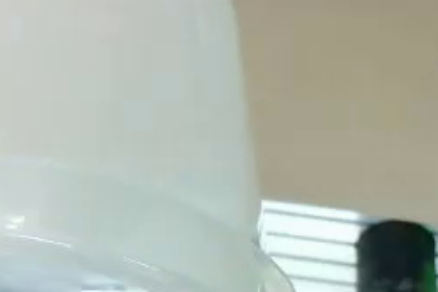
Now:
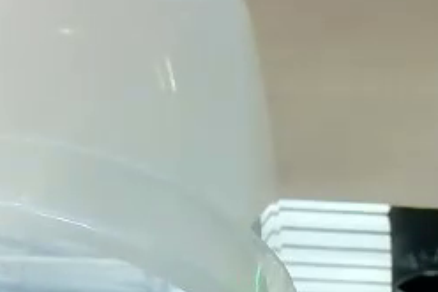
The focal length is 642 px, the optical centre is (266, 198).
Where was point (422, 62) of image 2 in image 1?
[411, 61]
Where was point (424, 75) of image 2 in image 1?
[411, 74]
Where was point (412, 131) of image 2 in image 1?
[394, 134]
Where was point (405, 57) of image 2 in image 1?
[394, 54]
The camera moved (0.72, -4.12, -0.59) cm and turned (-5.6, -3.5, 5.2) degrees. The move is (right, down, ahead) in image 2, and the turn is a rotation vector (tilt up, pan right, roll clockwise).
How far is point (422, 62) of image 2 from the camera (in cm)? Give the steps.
In image 1: (411, 61)
Lens distortion: too large to triangulate
Depth by eye: about 31.7 cm
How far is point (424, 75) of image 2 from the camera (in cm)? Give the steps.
In image 1: (411, 74)
Lens distortion: too large to triangulate
Depth by eye: about 32.3 cm
